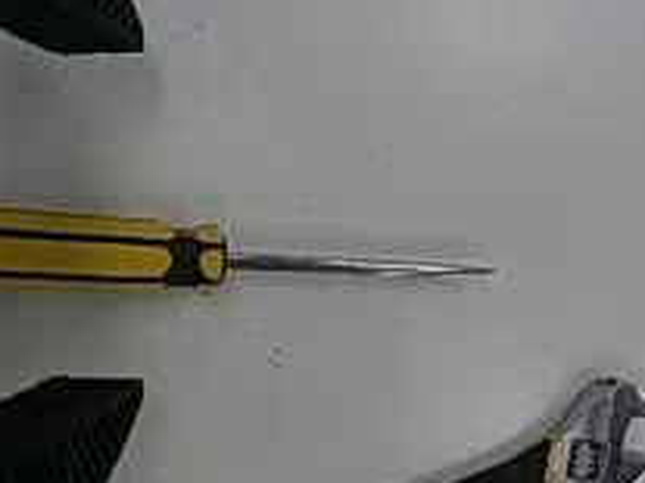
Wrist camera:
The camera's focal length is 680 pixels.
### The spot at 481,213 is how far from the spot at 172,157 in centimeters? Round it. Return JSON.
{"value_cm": 12}

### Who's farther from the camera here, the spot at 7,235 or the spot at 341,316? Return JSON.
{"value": "spot at 341,316"}

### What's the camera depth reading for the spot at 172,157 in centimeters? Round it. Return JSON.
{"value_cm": 21}

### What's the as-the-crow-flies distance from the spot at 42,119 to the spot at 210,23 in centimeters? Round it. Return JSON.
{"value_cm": 6}

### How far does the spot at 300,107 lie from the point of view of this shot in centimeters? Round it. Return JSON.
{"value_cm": 22}

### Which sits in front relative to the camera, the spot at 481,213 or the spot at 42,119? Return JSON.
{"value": "spot at 42,119"}

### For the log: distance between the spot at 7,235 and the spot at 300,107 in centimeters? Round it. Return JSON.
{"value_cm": 10}

